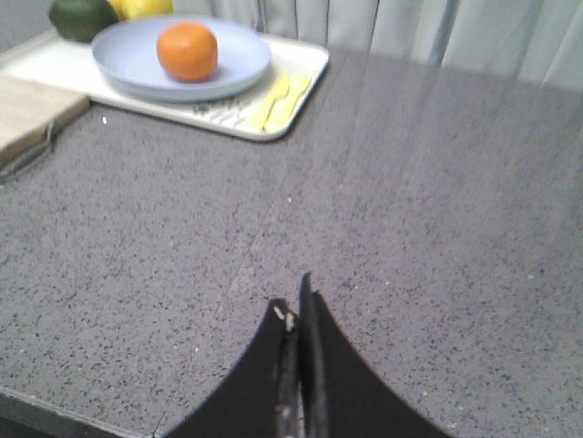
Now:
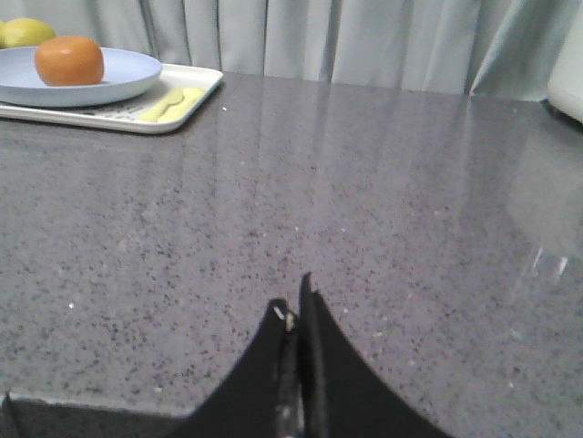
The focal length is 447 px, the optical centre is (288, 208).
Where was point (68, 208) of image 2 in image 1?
[190, 234]
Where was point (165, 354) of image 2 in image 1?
hidden
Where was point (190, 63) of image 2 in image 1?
[297, 35]
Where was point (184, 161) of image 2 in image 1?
[287, 181]
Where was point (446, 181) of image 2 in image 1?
[548, 229]
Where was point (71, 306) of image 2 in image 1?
[196, 350]
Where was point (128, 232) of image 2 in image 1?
[239, 269]
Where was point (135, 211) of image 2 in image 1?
[244, 243]
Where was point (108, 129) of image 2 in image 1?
[220, 132]
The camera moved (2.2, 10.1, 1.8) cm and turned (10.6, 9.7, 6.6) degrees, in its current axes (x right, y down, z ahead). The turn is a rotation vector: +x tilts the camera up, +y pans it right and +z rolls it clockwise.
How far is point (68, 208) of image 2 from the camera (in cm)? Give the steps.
Same point in image 1: (190, 234)
Lens distortion: small
Corrected for the turn = (190, 234) rotated by (-10.6, -9.7, -6.6) degrees = (111, 340)
Disparity in y = 340 - 208 = 132 px
Pixels from centre = 340 - 208 = 132 px
Depth = (focal length * move down - pixels from centre * move ahead) / disparity = (447 * 10.1 - 132 * 1.8) / 132 = (4514.7 - 237.6) / 132 = 4277.1 / 132 = 32.4 cm
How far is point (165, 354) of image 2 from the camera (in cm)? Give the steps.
Same point in image 1: hidden, so can't triangulate
Depth ~ 21.6 cm
